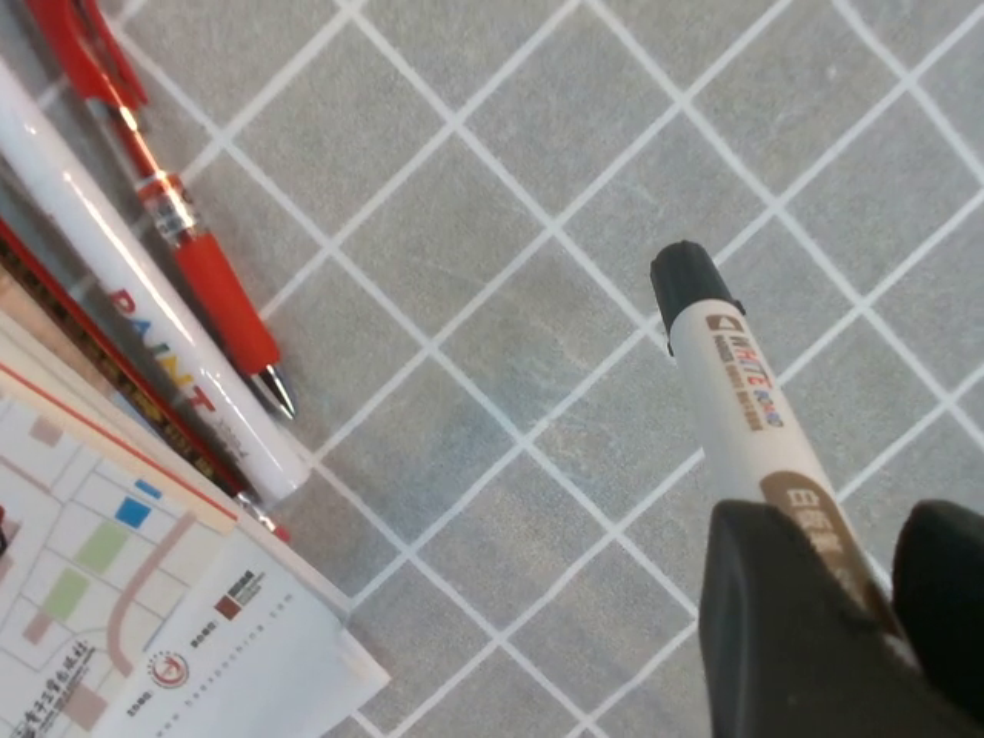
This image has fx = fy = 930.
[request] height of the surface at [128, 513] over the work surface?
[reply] About 39 millimeters
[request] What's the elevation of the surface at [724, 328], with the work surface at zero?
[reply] About 98 millimeters
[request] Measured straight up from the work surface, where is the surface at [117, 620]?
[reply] About 38 millimeters
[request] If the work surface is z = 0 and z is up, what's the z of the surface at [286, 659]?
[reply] About 20 millimeters
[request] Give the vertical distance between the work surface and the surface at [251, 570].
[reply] About 22 millimeters
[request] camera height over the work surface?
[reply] About 257 millimeters
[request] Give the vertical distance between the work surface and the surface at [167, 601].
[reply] About 39 millimeters
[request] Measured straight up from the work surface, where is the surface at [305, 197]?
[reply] About 0 millimeters
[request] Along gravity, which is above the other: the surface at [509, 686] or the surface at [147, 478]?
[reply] The surface at [147, 478]
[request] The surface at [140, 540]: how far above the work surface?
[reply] About 39 millimeters
